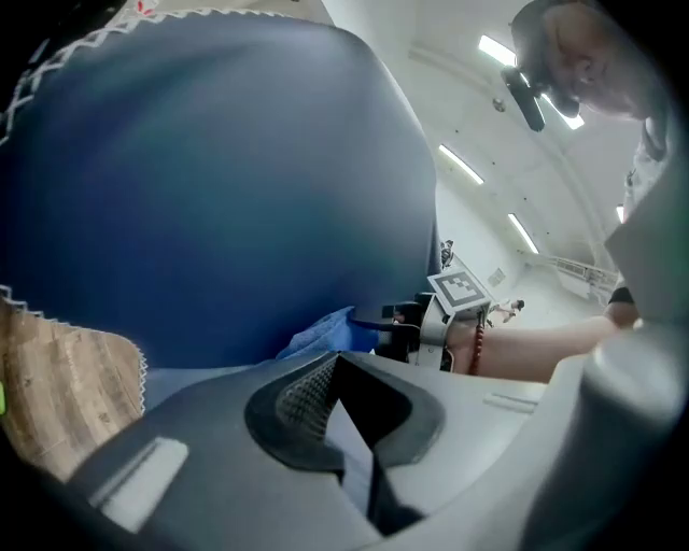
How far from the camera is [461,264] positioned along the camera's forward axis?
428.3cm

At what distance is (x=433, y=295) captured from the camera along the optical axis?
0.178 m

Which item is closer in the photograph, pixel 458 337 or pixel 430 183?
pixel 458 337

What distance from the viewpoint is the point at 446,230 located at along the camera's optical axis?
419.0 cm

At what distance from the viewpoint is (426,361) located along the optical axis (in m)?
0.152

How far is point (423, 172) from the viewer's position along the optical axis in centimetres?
20.4

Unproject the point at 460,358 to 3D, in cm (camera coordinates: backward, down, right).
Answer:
(-14.2, 9.5, 13.2)

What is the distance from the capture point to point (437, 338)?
0.150m

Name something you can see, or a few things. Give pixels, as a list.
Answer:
- backrest (216, 184)
- cloth (324, 335)

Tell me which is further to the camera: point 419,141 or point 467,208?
point 467,208

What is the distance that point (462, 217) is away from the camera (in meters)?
3.910

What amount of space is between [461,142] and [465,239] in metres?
2.639

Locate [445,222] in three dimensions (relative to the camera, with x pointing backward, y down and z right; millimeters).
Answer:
(-4127, -1468, 3061)

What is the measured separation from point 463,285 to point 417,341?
0.091 m

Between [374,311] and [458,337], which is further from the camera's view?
[374,311]

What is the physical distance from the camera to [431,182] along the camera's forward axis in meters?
0.224

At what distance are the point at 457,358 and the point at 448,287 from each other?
8.4 cm

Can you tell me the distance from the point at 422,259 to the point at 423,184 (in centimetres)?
12.7
